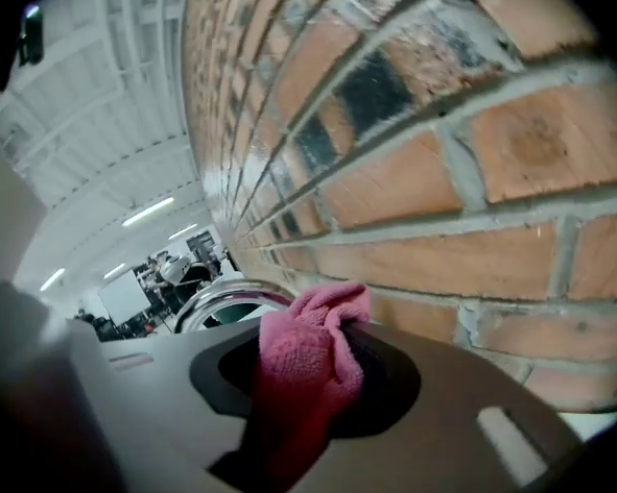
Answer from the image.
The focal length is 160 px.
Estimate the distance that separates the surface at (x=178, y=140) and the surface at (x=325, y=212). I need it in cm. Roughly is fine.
Just about 275 cm.
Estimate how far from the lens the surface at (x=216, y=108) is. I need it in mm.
Around 276 mm.
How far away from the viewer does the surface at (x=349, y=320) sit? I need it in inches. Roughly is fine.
Its depth is about 4 in.
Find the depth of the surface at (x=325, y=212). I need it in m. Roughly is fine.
I'd say 0.16 m.
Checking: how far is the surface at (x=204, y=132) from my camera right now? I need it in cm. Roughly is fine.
It's 50 cm away.
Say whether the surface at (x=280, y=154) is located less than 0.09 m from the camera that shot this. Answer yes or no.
no
